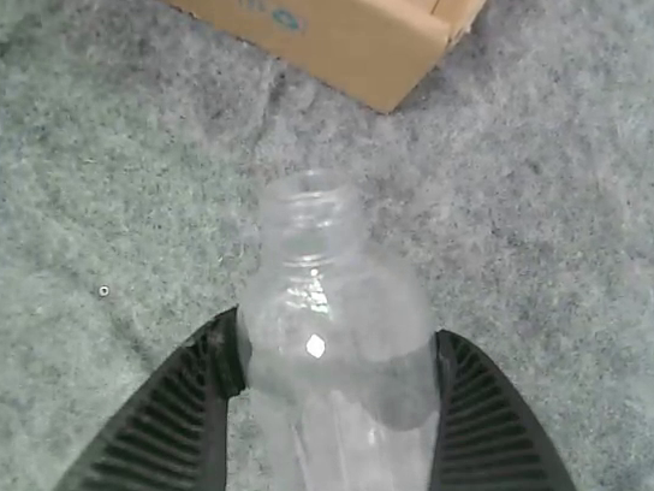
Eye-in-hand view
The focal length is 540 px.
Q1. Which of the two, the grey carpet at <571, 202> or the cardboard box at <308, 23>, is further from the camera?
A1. the grey carpet

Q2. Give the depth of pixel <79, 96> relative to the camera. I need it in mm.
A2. 168 millimeters

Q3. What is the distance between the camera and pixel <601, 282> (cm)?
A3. 18.7 centimeters

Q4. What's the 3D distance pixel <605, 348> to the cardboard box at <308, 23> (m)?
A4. 0.144 meters

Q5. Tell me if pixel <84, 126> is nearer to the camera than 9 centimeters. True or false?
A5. false

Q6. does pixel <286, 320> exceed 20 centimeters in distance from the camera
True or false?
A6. false

